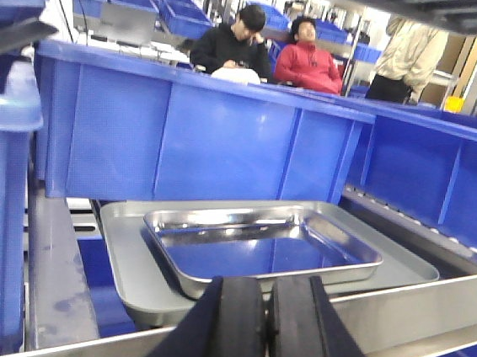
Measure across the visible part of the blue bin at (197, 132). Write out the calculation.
True size ≈ 16.6 cm
Opposite edges: (186, 198), (207, 75)
Size in the image = sqrt((207 - 186)^2 + (198 - 75)^2) = 125 px
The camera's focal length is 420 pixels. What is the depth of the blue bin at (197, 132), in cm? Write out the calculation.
Distance = focal length * true size / size in the image = 420 * 16.6 / 125 = 55.8 cm
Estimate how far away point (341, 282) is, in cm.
45.6
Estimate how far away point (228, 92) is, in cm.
53.0
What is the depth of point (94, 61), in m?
0.449
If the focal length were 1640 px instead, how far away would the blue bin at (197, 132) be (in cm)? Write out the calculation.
Distance = focal length * true size / size in the image = 1640 * 16.6 / 125 = 217.8 cm
